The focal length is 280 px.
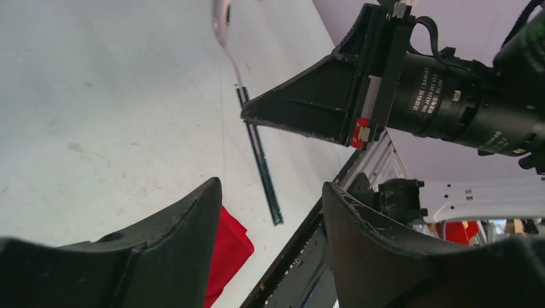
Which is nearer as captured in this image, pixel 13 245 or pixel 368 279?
pixel 13 245

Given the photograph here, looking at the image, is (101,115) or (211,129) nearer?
(101,115)

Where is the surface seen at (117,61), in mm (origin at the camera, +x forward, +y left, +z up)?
(321, 183, 109)

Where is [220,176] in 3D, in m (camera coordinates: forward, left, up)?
(0.381, 0.074, -0.029)

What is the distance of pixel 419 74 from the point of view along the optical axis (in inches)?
7.22

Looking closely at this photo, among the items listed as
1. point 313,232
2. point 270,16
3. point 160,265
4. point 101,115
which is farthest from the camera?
point 270,16

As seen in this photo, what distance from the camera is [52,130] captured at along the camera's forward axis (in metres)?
0.264

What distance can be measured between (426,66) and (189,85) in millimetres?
295

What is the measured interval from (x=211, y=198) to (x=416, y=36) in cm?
66.9

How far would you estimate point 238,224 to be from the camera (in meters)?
0.365

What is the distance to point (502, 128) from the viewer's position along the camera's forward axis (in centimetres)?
18.0

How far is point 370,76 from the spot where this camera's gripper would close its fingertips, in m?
0.101

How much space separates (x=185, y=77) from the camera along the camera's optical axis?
0.377 metres

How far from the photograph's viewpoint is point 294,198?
0.472 meters

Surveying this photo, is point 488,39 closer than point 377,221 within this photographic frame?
No

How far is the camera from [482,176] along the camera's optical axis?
69.2 centimetres

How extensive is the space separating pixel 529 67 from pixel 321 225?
1.286 ft

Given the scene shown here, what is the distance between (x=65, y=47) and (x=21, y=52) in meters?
0.037

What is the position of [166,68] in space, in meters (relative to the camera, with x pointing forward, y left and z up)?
(0.361, 0.141, 0.114)

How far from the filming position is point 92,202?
0.897 ft

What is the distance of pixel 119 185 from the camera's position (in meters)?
0.293

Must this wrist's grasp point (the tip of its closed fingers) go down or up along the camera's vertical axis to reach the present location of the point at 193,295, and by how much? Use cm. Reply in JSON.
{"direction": "down", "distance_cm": 3.2}

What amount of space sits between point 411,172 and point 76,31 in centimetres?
81.3

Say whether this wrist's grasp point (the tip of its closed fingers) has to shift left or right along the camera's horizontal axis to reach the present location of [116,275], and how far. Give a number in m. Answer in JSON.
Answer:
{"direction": "left", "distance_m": 0.028}

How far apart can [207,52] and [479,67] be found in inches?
13.52

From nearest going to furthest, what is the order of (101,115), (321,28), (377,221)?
(377,221) → (101,115) → (321,28)

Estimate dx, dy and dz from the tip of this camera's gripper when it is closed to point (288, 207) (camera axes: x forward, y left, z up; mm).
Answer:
(309, -26, -69)
